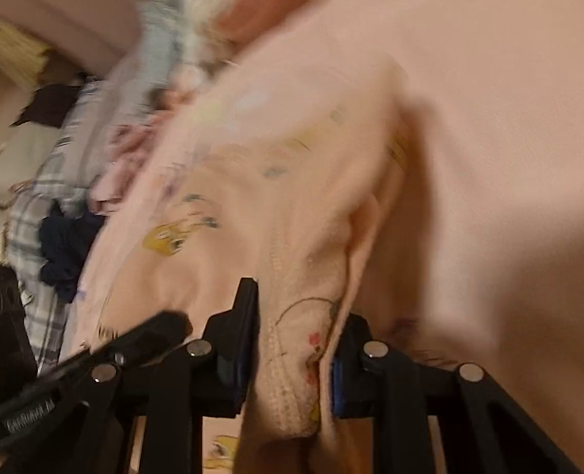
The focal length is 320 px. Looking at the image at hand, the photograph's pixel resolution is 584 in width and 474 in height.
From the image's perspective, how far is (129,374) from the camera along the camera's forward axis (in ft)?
0.237

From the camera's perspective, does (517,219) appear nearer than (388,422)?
No

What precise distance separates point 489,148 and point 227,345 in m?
0.141

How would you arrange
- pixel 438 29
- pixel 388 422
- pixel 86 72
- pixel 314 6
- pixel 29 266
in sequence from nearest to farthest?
pixel 388 422, pixel 438 29, pixel 314 6, pixel 29 266, pixel 86 72

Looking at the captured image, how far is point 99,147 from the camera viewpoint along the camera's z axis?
2.633 feet

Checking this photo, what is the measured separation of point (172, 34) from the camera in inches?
19.22

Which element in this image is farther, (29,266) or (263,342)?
(29,266)

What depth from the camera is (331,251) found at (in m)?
0.096

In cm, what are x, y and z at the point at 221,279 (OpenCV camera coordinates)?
(-3.6, 2.2, 15.8)

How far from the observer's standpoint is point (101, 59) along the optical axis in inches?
47.36

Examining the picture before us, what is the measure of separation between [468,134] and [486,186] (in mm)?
32

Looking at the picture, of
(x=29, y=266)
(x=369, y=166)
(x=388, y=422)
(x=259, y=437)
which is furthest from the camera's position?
(x=29, y=266)

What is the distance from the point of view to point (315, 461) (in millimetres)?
83

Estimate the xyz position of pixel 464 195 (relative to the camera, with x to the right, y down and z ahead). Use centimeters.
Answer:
(8.0, -1.8, 13.1)

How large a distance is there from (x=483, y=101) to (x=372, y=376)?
146 millimetres

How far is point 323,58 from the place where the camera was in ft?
0.831

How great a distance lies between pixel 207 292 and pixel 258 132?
0.603 feet

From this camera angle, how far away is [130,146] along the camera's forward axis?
57.0cm

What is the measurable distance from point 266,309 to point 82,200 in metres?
1.016

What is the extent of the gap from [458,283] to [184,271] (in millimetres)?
137

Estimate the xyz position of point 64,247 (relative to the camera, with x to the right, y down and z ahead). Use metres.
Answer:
(-0.509, 0.035, 0.577)

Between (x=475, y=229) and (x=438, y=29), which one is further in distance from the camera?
(x=438, y=29)

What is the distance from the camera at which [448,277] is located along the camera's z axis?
12.6 cm
